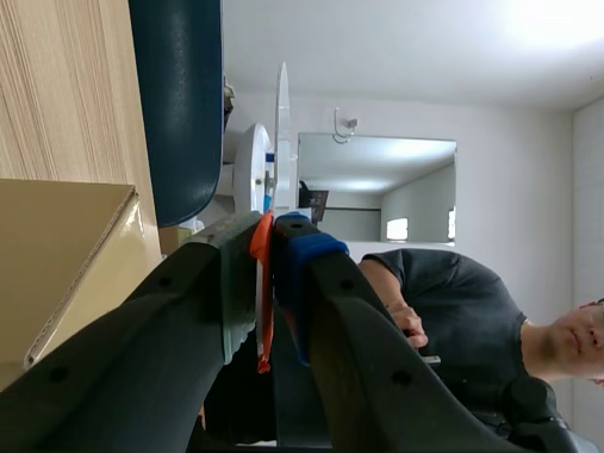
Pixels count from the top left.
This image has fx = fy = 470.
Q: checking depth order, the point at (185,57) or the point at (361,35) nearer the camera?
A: point at (185,57)
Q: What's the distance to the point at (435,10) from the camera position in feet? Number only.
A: 5.7
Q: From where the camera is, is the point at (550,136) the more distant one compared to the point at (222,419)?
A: Yes.
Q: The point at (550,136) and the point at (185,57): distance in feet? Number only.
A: 8.7
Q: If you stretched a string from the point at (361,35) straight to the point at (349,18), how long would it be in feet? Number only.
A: 0.5
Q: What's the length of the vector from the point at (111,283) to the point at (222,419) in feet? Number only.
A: 3.1
